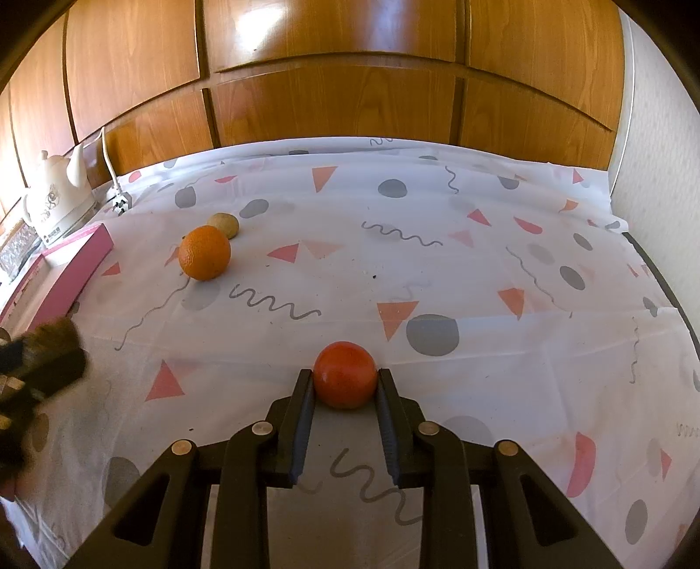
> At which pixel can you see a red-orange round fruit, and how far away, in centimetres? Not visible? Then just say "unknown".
[346, 374], 10.7 centimetres
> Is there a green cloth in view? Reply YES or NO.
NO
